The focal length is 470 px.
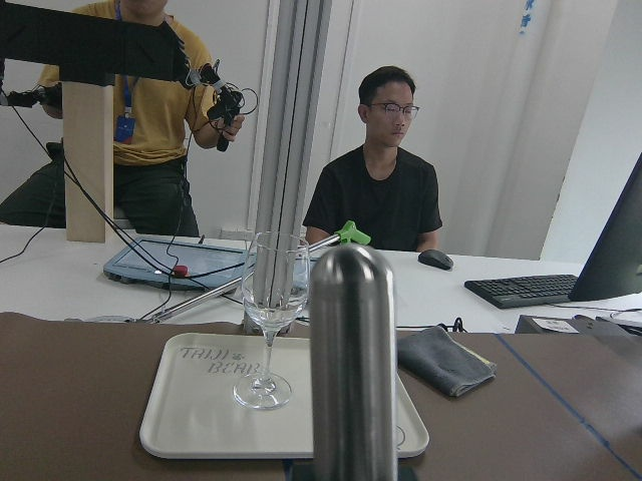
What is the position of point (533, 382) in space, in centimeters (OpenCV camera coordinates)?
(30.9, 20.3, 68.0)

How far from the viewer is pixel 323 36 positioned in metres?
0.571

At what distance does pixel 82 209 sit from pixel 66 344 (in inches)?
27.18

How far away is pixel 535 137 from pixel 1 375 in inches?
93.10

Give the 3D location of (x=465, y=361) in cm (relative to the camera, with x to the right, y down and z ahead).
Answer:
(21.1, 17.3, 68.3)

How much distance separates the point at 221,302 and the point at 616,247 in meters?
0.794

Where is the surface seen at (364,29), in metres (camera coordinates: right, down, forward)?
(0.222, -1.101, 2.401)

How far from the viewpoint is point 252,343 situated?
0.659 metres

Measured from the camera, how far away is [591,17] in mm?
2018

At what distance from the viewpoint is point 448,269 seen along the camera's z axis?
4.622ft

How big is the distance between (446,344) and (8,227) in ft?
3.816

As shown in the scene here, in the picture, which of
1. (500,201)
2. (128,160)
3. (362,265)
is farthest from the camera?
(500,201)

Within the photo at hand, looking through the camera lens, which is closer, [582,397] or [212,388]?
[212,388]

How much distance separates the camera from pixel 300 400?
564mm

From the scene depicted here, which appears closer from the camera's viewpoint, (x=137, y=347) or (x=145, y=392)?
(x=145, y=392)

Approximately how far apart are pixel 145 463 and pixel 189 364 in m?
0.166

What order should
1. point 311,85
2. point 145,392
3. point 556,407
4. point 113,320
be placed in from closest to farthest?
point 145,392 → point 311,85 → point 556,407 → point 113,320

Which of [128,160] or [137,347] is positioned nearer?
[137,347]

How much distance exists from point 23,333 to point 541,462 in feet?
2.155

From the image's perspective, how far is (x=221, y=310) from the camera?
965mm

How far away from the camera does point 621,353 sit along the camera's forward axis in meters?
0.810

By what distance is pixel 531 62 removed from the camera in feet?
7.533

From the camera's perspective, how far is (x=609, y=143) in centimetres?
214.1
